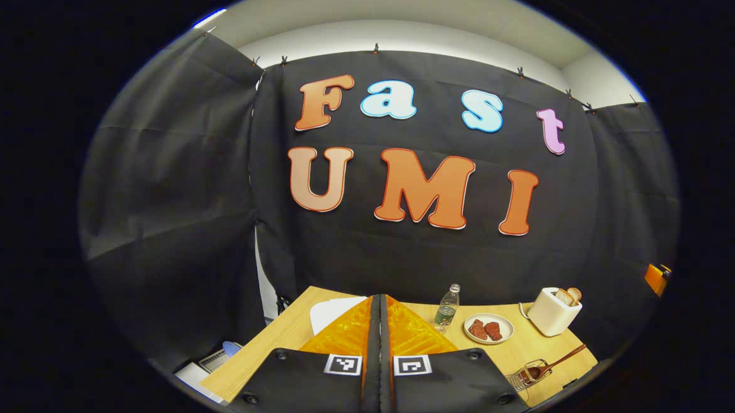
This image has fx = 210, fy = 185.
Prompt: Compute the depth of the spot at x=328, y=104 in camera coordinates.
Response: 79.0 cm

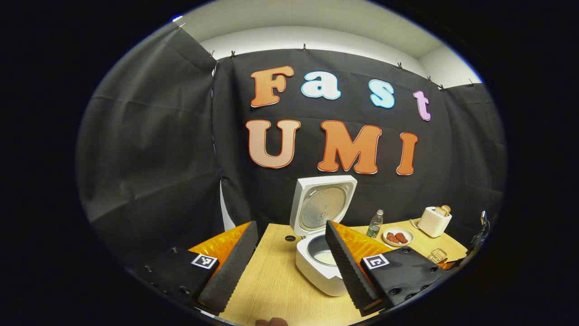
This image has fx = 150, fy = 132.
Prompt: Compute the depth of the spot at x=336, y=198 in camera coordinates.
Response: 45.6 cm

